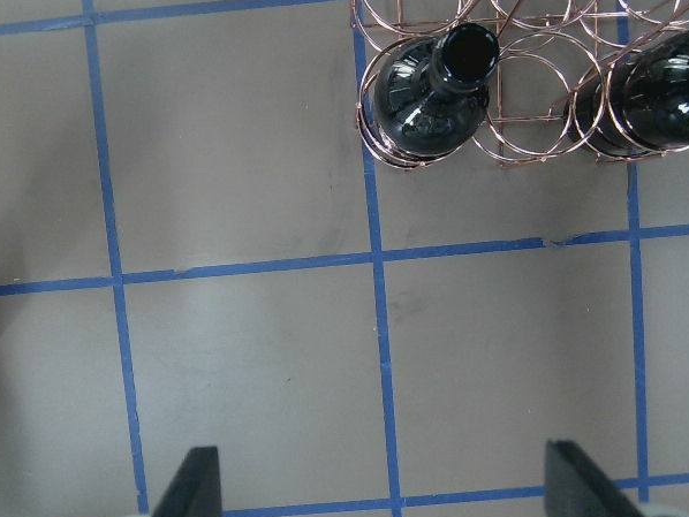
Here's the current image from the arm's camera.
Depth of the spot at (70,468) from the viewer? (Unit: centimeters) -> From the lens, the spot at (70,468) is about 51.6 cm away.
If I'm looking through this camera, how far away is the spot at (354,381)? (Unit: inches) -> Seen from the camera, the spot at (354,381) lies at a depth of 19.9 in.
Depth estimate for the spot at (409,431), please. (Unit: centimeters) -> The camera sees the spot at (409,431) at a depth of 50.8 cm.
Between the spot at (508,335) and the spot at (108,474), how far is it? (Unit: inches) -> In the real scene, the spot at (108,474) and the spot at (508,335) are separated by 16.0 in, point to point.
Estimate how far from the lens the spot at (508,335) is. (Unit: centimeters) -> Measured from the camera, the spot at (508,335) is 49.9 cm away.
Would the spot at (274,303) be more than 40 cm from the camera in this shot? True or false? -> true
